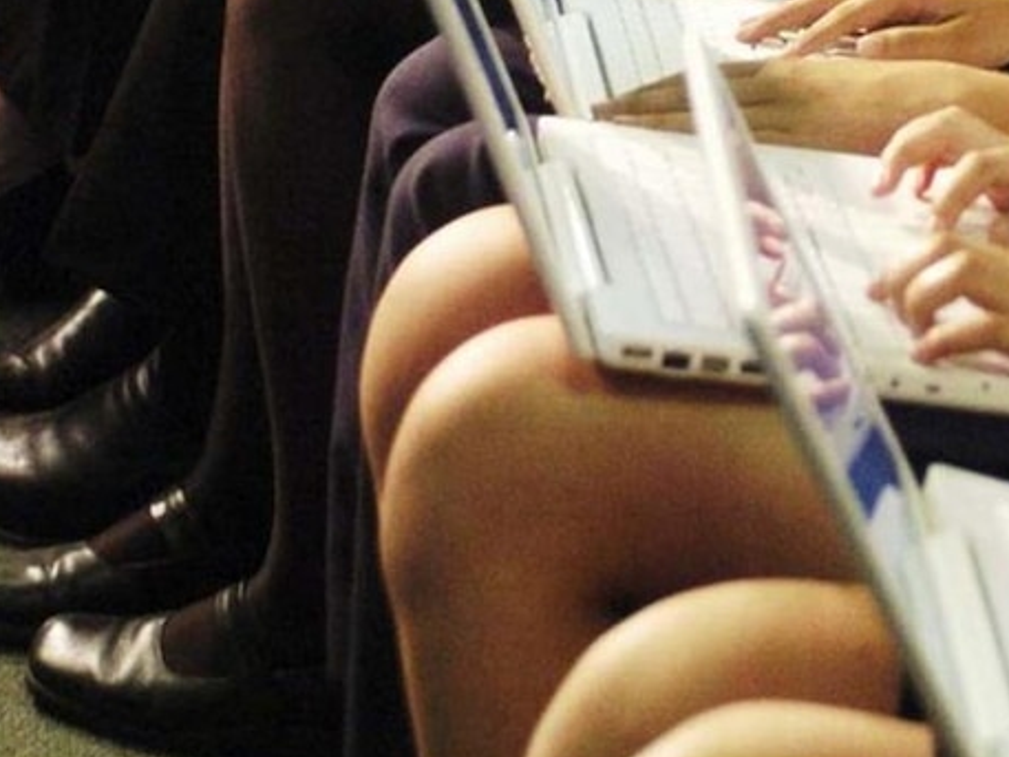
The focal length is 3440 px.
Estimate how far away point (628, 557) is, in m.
1.94
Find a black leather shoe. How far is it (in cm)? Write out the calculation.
Position in the image: (184, 705)
Edge pixels: (29, 656), (338, 724)
Apparent size = √((338 − 29)² + (724 − 656)²) = 316 px
Physical size ≈ 23.2 cm
Distance = focal length × physical size / apparent size = 3440 × 23.2 / 316 = 252.6 cm
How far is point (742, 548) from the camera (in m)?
1.93
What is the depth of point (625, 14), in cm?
235.6
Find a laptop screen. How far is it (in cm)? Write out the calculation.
Position in the image: (795, 303)
Edge pixels: (685, 38), (897, 532)
Apparent size = √((897 − 685)² + (532 − 38)²) = 538 px
Physical size ≈ 26.5 cm
Distance = focal length × physical size / apparent size = 3440 × 26.5 / 538 = 169.4 cm
